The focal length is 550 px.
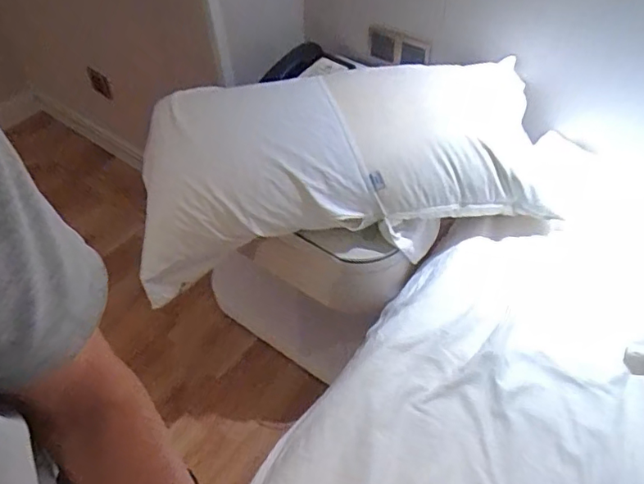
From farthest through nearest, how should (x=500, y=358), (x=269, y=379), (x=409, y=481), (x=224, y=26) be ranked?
(x=269, y=379), (x=224, y=26), (x=500, y=358), (x=409, y=481)

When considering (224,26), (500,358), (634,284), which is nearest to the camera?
(500,358)

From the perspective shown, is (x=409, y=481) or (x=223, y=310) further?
(x=223, y=310)

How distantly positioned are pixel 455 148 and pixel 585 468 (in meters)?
0.529

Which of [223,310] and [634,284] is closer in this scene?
[634,284]

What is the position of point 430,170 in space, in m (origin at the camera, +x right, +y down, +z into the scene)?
(0.194, -0.128, 0.983)

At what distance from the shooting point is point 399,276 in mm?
1106

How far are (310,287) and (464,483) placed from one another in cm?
51.9

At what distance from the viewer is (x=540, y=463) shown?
781 mm

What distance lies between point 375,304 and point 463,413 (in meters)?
0.339

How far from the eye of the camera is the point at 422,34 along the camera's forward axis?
143.1cm

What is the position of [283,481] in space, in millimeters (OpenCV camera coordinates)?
(-54, 332, 765)

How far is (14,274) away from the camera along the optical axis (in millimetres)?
287

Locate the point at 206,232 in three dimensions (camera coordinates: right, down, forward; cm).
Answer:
(-20.9, -1.7, 100.0)

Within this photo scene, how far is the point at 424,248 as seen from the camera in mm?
1083

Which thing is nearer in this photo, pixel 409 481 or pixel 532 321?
pixel 409 481

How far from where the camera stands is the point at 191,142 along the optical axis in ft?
3.433

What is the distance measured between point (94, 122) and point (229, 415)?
1.171 m

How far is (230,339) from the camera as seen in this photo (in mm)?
1617

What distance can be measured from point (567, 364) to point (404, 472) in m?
0.412

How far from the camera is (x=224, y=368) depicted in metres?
1.624

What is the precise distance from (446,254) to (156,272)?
56.1 cm

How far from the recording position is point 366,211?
97.4 cm
